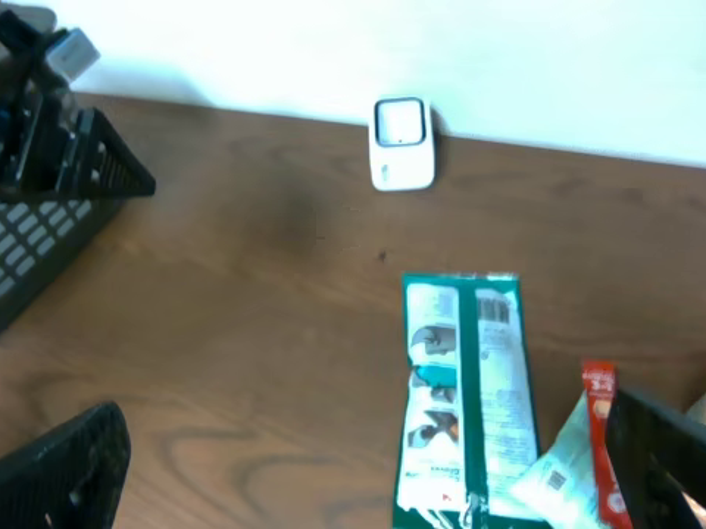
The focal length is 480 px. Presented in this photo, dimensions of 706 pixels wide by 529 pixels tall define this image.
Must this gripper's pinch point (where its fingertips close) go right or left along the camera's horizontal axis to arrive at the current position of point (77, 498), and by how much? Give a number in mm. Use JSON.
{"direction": "left", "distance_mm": 47}

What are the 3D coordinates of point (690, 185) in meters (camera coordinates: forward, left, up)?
(0.638, -0.457, 0.107)

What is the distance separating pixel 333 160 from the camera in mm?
765

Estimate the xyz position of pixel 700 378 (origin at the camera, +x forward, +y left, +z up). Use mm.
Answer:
(479, -353, -116)

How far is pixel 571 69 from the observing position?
0.61 m

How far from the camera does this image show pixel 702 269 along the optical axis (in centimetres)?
55.6

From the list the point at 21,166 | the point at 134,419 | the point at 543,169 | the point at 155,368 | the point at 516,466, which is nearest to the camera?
the point at 21,166

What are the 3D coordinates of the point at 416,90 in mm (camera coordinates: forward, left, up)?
(724, -97, 266)

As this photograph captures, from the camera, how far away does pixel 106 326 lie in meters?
0.61

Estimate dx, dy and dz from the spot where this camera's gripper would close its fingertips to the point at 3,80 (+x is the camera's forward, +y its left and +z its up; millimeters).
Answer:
(216, 230, 156)

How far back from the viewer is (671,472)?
0.07 m

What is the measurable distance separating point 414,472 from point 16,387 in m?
0.48

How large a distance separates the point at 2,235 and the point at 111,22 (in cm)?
48.2

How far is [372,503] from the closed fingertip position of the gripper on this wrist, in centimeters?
39.9

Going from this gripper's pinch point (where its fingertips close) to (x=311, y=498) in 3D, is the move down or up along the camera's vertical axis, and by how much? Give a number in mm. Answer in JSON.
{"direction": "down", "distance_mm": 189}

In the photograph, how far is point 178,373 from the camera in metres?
0.56

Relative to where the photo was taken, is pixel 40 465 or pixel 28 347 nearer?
pixel 40 465

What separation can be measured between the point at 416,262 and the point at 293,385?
0.22 metres

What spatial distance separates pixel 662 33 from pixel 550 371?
41.2cm

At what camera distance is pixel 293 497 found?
1.500ft

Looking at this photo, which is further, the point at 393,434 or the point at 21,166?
the point at 393,434

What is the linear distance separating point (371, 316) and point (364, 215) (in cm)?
17.0

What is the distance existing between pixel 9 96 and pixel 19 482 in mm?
331

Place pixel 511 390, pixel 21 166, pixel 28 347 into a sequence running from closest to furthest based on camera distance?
pixel 21 166 → pixel 511 390 → pixel 28 347

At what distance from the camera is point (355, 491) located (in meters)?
0.45

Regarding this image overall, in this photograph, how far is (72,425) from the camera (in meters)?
0.08
